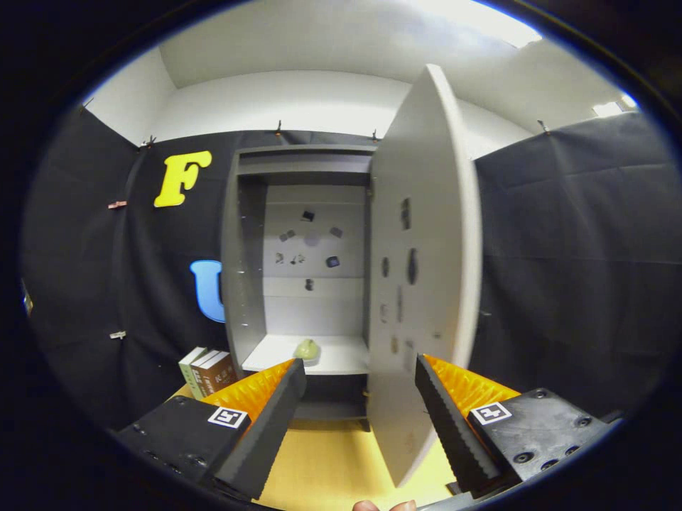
At what distance from the camera does the spot at column 189, row 218 appear, in centimeters?
Approximately 79.4 cm

How far is the spot at column 350, row 276 from where the picture was taken, in centimeters?
Approximately 80.0 cm

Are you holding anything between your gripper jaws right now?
No, my gripper jaws are open and empty.

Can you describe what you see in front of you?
I see my two gripper jaws with orange inner pads facing an open cabinet with a pale green item inside, with books beside it and large yellow and blue letters on the black cloth behind.

closer one? the white shelf at column 334, row 355 / the point at column 423, row 270
The point at column 423, row 270

Say the depth of the books at column 207, row 370. I need it in centimeters.
Approximately 52.0 cm

